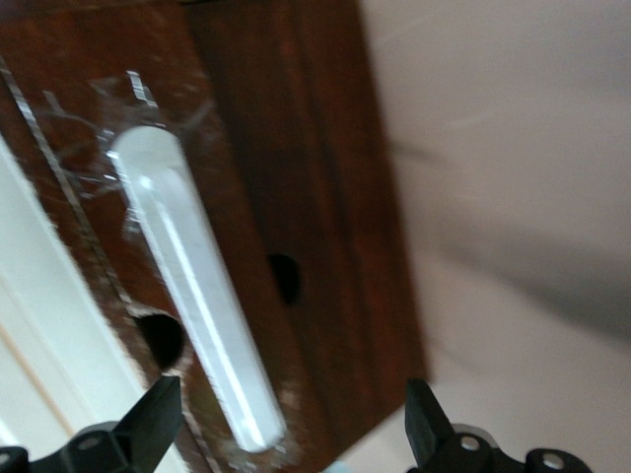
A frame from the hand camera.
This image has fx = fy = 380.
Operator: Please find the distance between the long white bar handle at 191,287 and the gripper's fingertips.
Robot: Approx. 7.7 centimeters
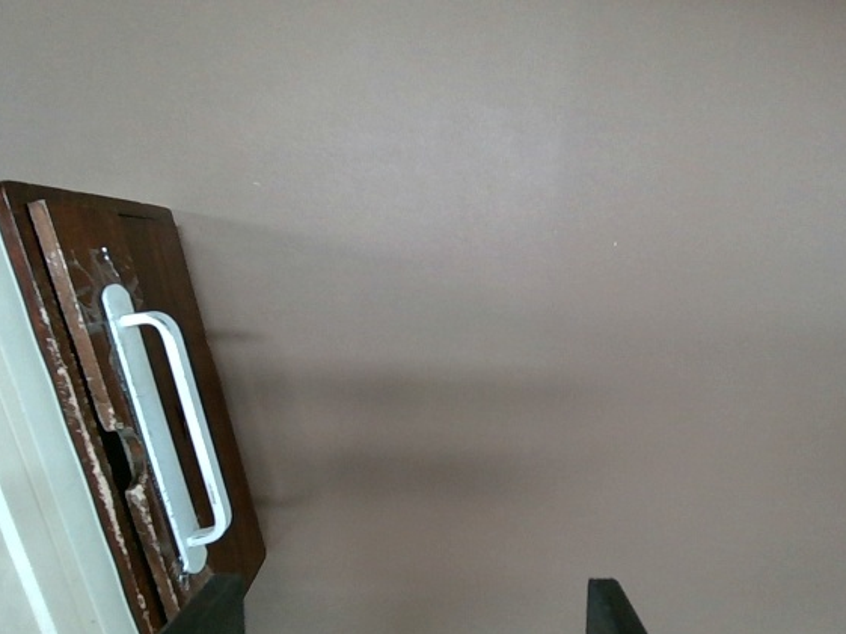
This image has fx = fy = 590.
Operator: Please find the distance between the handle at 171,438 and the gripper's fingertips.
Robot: Approx. 32.8 centimeters
